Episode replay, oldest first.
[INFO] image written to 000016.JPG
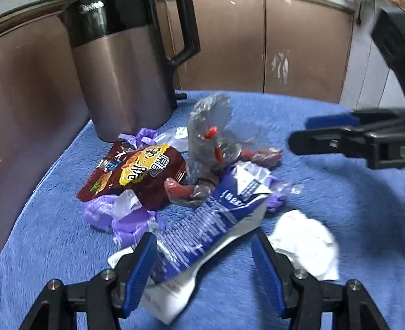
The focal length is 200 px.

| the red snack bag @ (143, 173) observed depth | 0.174 metres |
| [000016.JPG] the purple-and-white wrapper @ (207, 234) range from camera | 0.131 metres |
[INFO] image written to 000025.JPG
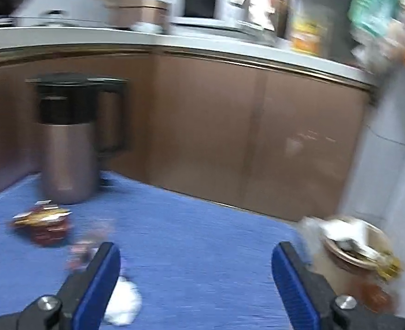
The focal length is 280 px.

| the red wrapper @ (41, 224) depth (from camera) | 0.383 metres |
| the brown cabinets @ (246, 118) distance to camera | 1.123 metres |
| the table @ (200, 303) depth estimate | 0.341 metres |
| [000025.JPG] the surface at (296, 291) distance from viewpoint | 0.086 metres |
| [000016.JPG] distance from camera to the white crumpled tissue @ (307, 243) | 0.121 metres |
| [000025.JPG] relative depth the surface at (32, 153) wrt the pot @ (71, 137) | 0.118 metres |
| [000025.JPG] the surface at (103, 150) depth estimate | 0.540 metres |
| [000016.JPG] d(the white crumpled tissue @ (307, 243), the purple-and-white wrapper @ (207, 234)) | 0.075 metres |
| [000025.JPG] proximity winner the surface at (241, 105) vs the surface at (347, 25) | the surface at (241, 105) |
